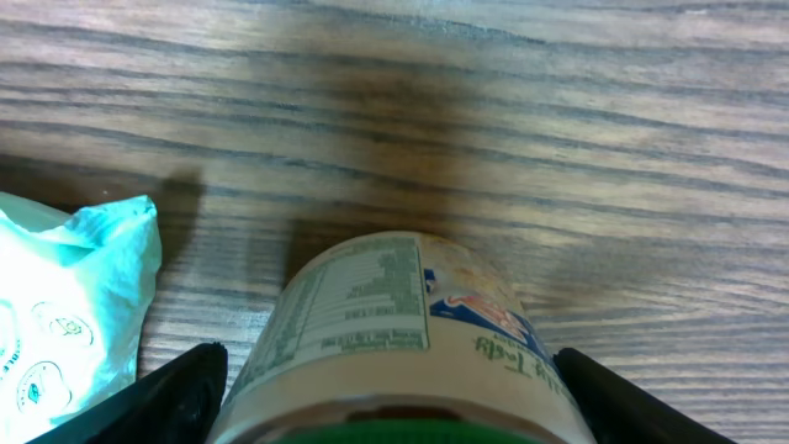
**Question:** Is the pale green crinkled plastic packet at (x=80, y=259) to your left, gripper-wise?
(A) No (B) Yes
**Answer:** B

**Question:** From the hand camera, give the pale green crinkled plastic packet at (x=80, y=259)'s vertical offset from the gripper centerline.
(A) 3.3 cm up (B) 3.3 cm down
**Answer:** A

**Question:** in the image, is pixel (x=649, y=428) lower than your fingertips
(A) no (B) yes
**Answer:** B

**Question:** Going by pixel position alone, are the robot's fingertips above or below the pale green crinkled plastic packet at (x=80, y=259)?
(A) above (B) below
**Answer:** B

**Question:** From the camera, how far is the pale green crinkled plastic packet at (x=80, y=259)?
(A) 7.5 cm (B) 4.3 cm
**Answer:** A

